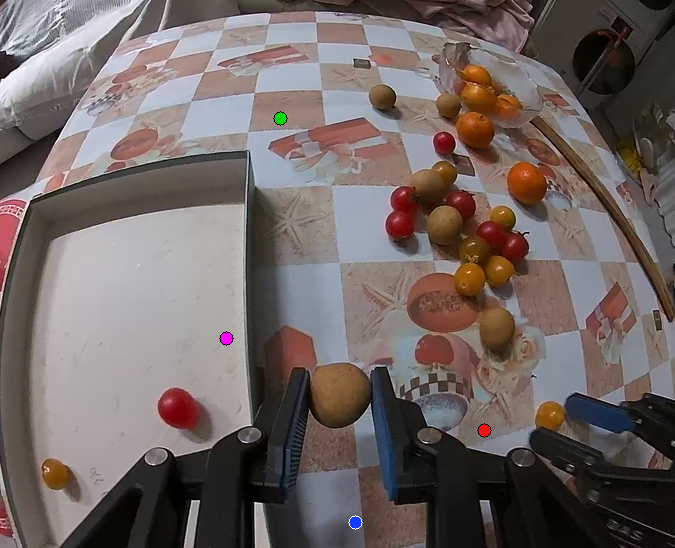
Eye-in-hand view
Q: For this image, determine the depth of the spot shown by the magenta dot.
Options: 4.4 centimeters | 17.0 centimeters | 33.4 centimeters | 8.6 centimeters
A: 17.0 centimeters
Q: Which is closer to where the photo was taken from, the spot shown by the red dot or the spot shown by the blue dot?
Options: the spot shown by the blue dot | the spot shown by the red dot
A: the spot shown by the blue dot
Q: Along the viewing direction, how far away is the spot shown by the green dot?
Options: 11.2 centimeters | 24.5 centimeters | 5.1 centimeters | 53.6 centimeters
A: 24.5 centimeters
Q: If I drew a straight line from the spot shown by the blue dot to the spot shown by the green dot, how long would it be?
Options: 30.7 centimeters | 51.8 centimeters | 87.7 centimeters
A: 30.7 centimeters
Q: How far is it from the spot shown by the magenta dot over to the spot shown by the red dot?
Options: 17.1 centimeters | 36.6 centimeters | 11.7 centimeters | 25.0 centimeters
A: 17.1 centimeters
